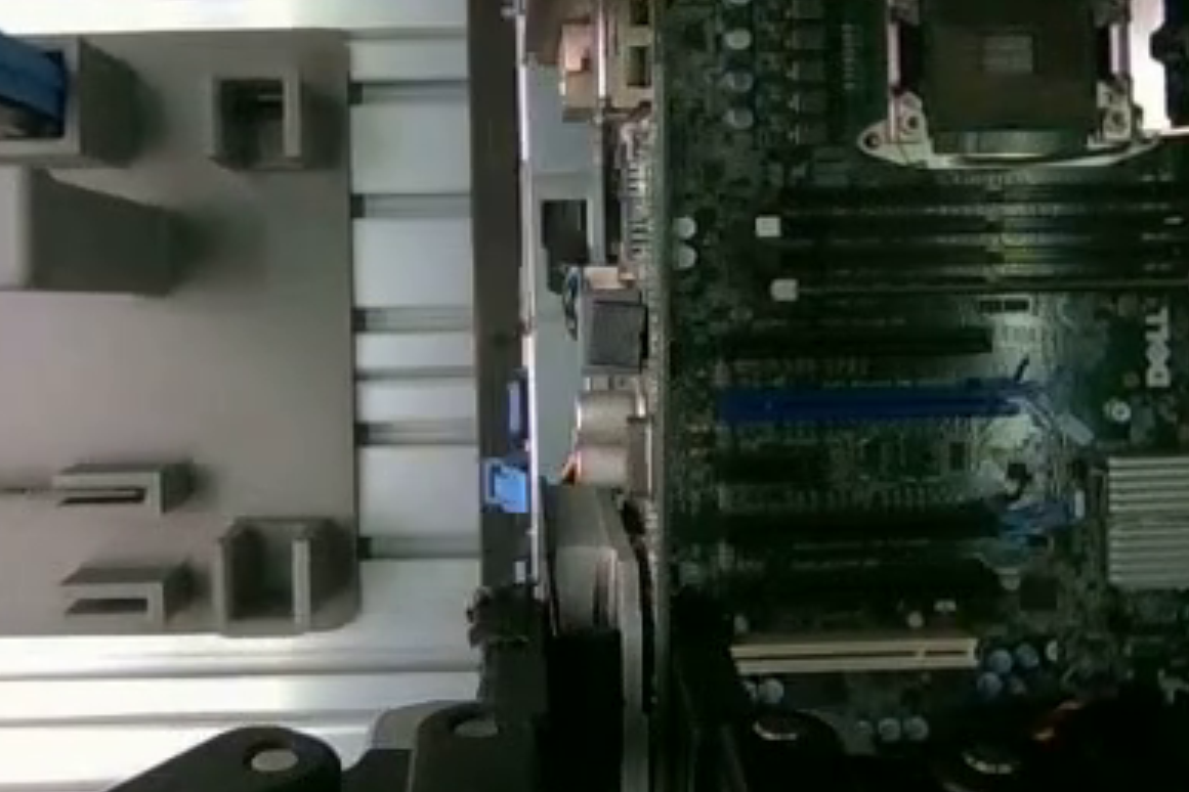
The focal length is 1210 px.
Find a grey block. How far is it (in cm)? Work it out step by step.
Position in the image: (1, 228)
Edges: (43, 288), (45, 172)
Apparent span = sqrt((45 - 43)**2 + (288 - 172)**2) = 116 px
Real span ~ 2.8 cm
Depth = focal length * real span / apparent span = 1210 * 2.8 / 116 = 29.2 cm
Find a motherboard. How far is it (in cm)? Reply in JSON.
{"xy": [1039, 397], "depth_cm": 40.7}
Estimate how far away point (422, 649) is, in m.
0.422
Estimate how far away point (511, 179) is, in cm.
40.6
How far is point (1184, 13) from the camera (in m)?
0.408
